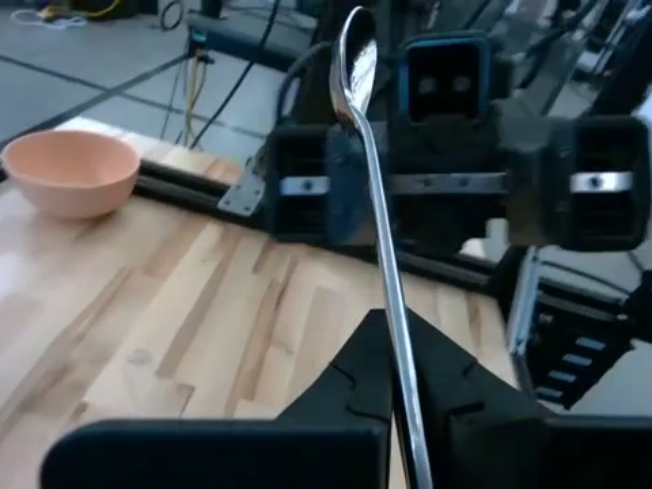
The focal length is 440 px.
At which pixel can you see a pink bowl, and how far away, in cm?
(72, 169), 61.9 cm

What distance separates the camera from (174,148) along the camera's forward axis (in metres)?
0.784

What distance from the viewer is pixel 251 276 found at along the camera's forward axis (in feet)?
1.906

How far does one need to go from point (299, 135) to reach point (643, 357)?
247.4 cm

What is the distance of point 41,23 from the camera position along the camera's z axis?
3773 mm

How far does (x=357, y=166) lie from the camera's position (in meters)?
0.207

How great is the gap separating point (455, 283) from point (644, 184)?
48.9cm

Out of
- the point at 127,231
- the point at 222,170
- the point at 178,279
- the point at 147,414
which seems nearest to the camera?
the point at 147,414

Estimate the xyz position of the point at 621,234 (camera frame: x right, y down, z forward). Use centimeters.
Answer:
(13.6, -0.5, 19.5)

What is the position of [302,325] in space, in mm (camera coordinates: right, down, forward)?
(-28, 97, 532)

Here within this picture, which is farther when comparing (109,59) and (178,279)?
(109,59)

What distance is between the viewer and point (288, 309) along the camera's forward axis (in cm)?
54.8

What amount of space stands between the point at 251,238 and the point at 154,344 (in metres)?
0.227

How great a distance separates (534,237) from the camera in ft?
0.656

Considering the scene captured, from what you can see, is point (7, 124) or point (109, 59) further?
point (109, 59)

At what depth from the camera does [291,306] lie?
554 mm

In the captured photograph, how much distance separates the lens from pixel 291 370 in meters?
0.475

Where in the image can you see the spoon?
(381, 227)

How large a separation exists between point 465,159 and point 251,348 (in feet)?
1.129
